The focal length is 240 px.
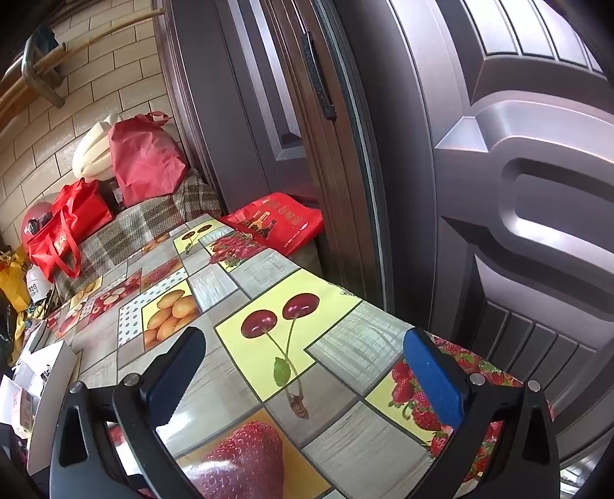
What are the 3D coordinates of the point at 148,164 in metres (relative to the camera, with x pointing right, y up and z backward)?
(-0.505, 0.310, -0.604)

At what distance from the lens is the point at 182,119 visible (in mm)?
708

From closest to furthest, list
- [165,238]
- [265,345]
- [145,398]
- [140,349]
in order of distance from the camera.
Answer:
[145,398] → [265,345] → [140,349] → [165,238]

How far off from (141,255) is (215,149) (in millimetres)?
428

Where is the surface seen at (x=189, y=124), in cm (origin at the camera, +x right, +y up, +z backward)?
(-43.1, 50.8, -70.8)

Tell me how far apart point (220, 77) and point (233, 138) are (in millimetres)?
254

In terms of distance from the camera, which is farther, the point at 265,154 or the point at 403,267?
the point at 265,154

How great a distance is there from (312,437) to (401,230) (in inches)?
16.28

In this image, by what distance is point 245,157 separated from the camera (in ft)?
2.550

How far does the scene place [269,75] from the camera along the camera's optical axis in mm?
519

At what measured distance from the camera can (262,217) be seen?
75.0 cm

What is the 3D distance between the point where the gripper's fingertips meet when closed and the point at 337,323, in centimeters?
8.3

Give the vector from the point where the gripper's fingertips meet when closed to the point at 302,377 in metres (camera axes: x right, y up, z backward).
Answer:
(-0.002, -0.054, -0.038)

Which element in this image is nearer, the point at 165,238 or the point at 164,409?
the point at 164,409

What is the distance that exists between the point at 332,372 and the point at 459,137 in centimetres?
35.4

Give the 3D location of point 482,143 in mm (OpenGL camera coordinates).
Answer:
(256, 167, -236)

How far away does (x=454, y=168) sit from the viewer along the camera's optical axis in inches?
11.60

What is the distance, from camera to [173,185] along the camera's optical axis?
0.647 m

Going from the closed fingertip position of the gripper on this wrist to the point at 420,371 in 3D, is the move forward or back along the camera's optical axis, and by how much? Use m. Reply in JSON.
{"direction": "back", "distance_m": 0.044}

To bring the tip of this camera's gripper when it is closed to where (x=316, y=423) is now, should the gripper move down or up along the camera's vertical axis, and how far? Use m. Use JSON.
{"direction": "down", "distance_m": 0.074}

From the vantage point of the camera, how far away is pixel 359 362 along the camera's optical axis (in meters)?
0.163

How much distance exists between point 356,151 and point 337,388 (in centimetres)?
28.0

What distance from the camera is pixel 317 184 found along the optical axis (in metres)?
0.388

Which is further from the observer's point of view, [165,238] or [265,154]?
[265,154]

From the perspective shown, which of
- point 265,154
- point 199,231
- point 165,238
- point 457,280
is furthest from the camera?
point 265,154

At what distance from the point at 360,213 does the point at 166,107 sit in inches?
42.95

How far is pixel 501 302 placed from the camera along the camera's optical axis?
0.322 m
